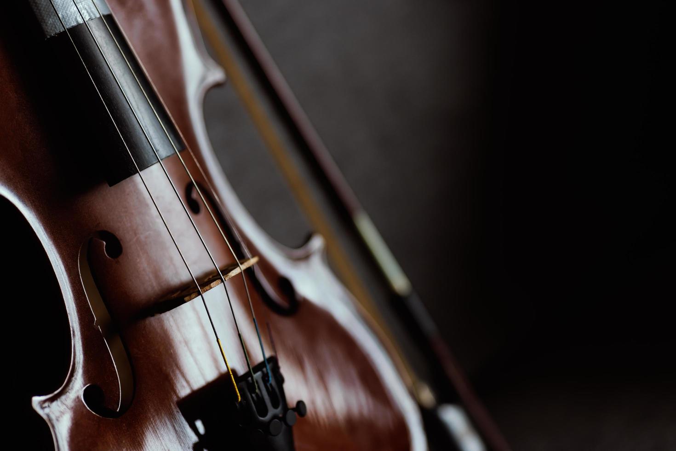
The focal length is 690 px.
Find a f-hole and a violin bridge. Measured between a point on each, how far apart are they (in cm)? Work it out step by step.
F-hole: pixel (106, 332), depth ≈ 23.5 cm
Violin bridge: pixel (203, 287), depth ≈ 24.2 cm
Offset in the image plane ≈ 3.5 cm
Depth offset = 24.2 - 23.5 = 0.7 cm
Straight-line distance = √(offset in the image plane² + depth offset²) = √(3.5² + 0.7²) = 3.6 cm
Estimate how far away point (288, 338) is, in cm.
27.6
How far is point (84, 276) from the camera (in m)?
0.235
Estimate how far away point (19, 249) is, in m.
0.239
